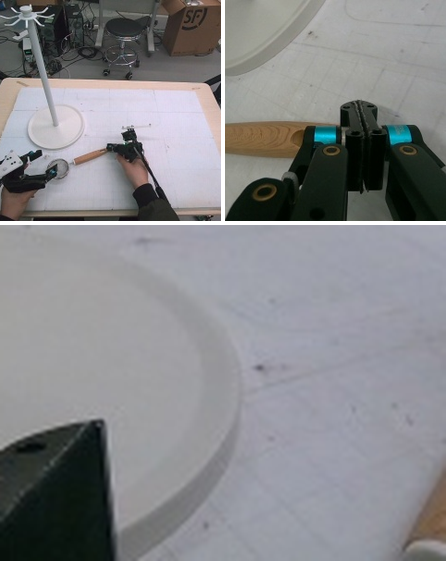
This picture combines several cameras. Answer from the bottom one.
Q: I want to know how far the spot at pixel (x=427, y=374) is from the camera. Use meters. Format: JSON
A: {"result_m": 0.291}
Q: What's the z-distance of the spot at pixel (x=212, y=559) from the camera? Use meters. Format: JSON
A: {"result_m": 0.195}
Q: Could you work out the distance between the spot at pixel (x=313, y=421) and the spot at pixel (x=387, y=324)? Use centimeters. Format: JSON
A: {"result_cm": 9.2}
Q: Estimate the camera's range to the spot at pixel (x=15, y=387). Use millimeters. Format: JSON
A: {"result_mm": 232}
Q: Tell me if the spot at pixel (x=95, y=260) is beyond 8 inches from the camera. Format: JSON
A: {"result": true}
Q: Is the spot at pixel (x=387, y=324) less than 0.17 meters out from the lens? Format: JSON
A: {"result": false}
